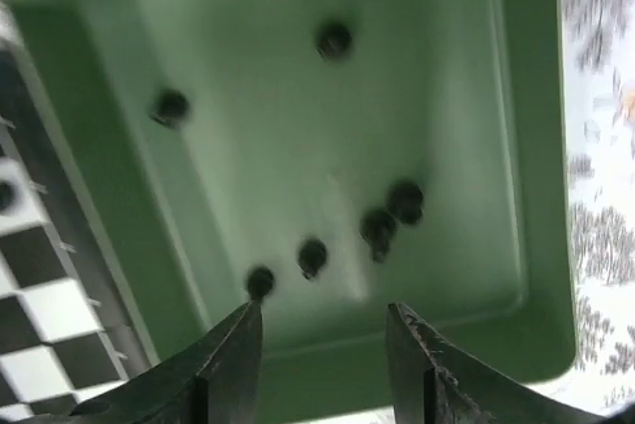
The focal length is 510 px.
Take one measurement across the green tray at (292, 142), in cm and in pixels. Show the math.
True size ≈ 18.2 cm
Edge pixels: (88, 210), (561, 131)
Size in the image = sqrt((561 - 88)^2 + (210 - 131)^2) = 480 px
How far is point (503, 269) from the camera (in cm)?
26.5
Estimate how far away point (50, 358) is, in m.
0.276
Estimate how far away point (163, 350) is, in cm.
23.4
